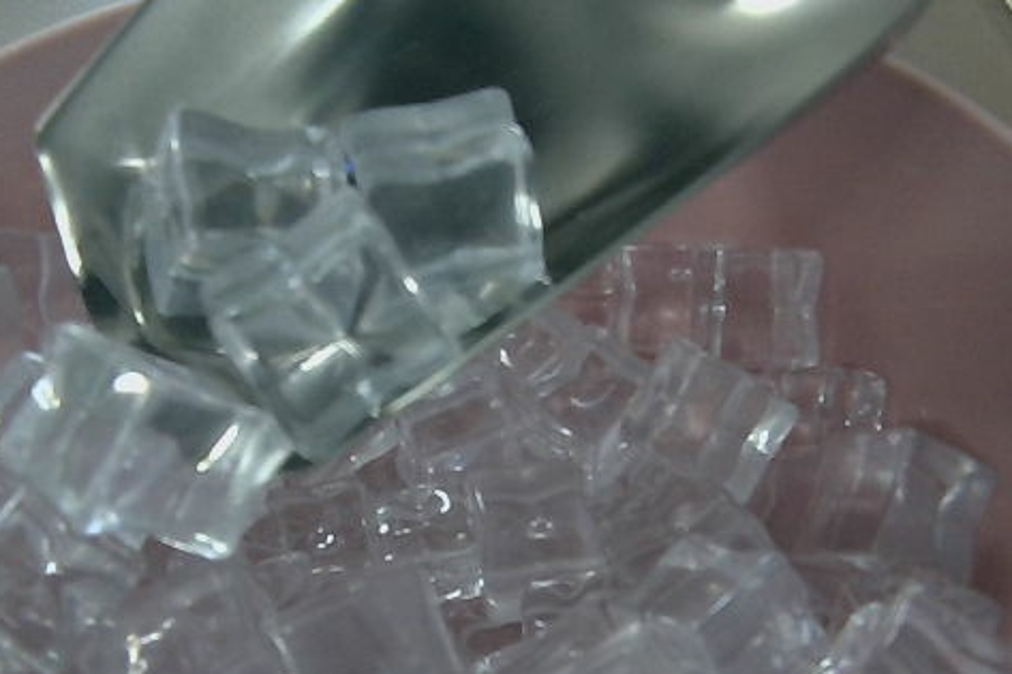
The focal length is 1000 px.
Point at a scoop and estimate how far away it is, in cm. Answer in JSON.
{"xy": [651, 67], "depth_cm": 11.4}
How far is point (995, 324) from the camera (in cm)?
16.3
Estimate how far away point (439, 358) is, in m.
0.107
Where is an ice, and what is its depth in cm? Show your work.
Position in the image: (441, 167)
Opposite edges: (416, 105), (509, 308)
Span in pixels = √((509 − 416)² + (308 − 105)²) = 223 px
Physical span ≈ 2.5 cm
Distance = focal length × physical span ÷ span in pixels = 1000 × 2.5 ÷ 223 = 11.2 cm
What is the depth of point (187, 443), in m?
0.104
